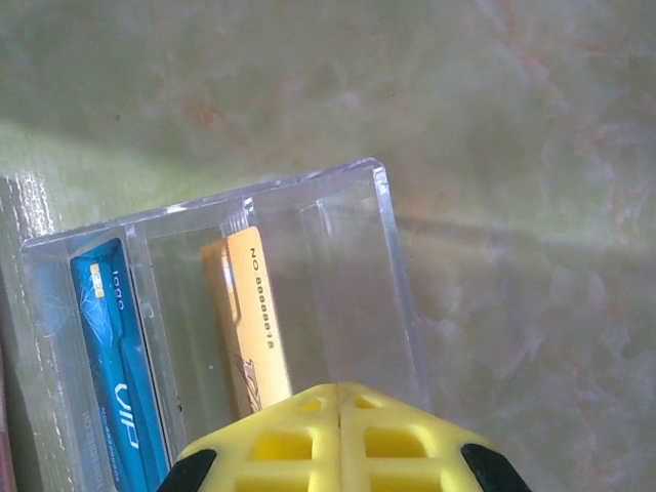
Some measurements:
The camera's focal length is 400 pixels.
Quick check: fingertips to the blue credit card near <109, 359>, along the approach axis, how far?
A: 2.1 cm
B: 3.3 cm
B
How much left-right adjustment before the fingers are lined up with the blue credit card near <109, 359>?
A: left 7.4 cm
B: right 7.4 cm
A
